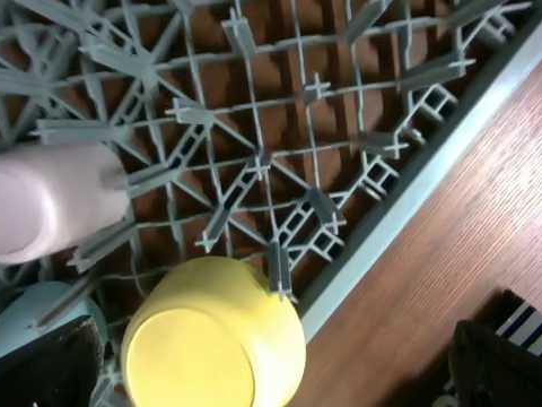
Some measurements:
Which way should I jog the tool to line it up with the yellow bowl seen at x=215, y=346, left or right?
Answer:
The yellow bowl seen at x=215, y=346 lies to the gripper's left.
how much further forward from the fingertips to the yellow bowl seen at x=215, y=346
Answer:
Depth-wise, along the approach, the yellow bowl seen at x=215, y=346 lies in front of the fingers by 0.080 m.
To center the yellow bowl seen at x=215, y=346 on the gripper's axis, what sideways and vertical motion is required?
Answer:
The in-plane displacement from the gripper axis to the yellow bowl seen at x=215, y=346 amounts to 0.033 m to the left and 0.086 m down.
